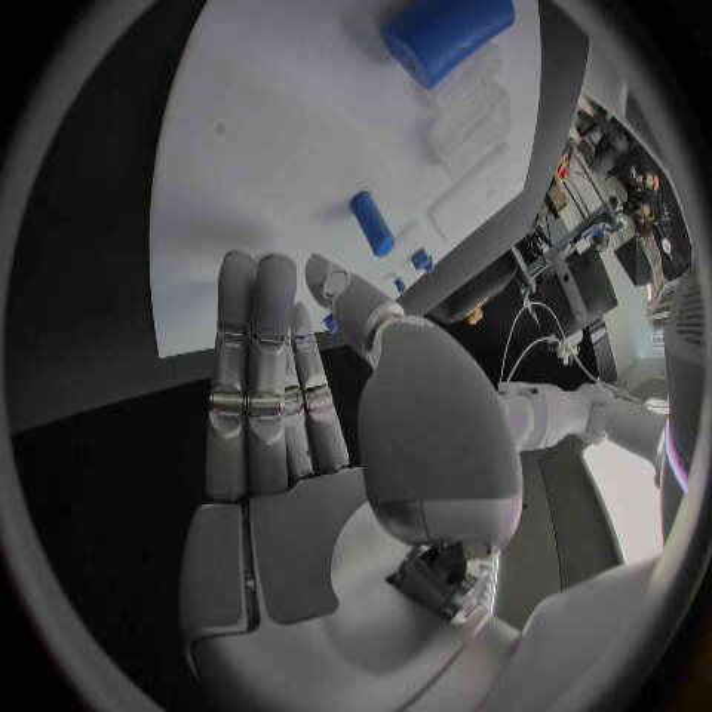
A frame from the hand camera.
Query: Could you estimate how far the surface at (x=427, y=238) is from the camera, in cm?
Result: Around 23.8 cm.
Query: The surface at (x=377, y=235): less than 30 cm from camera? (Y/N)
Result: Y.
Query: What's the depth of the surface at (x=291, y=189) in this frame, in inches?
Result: 3.8 in or so.
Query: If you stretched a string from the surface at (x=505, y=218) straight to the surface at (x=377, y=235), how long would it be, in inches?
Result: About 14.9 in.
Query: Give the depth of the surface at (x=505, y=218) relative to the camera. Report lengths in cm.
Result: It's about 29.4 cm away.
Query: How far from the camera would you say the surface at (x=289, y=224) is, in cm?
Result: It's roughly 11.8 cm from the lens.
